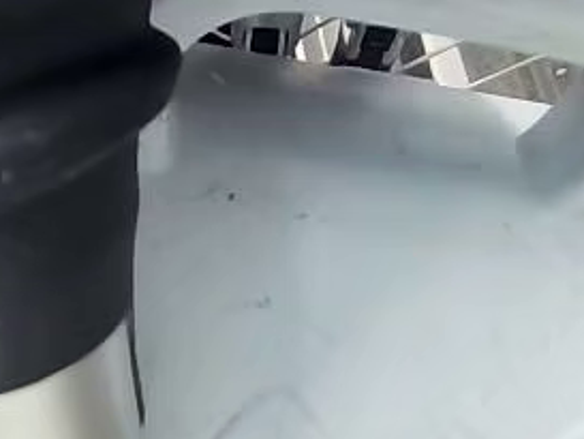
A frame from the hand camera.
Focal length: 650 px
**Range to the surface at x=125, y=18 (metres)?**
Estimated at 0.057 m.

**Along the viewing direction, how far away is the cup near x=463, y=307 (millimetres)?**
I'd estimate 110 mm.

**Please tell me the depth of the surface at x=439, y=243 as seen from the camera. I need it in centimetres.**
It's about 11.2 cm away.

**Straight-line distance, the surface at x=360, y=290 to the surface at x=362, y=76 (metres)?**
Close to 0.039 m.

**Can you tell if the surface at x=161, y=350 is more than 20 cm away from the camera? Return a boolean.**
false

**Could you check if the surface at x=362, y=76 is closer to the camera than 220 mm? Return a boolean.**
true

